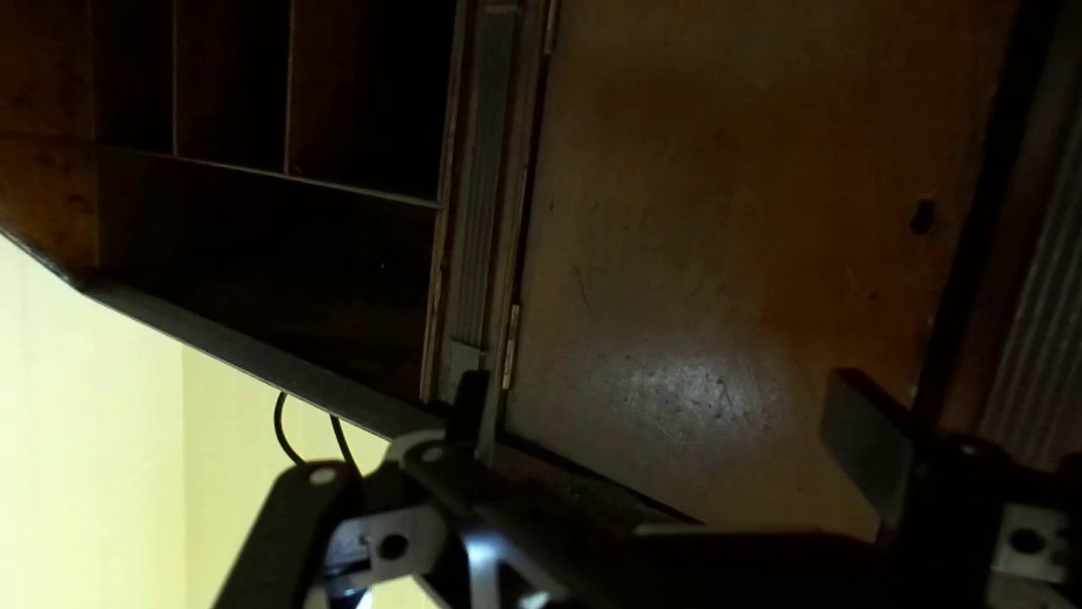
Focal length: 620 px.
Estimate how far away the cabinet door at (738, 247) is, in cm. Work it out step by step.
True span ≈ 14.3 cm
Opposite edges: (532, 220), (947, 275)
Apparent span = √((947 - 532)² + (275 - 220)²) = 419 px
Depth = focal length · true span / apparent span = 620 · 14.3 / 419 = 21.2 cm
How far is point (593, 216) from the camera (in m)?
0.234
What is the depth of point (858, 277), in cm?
18.2
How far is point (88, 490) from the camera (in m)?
0.894
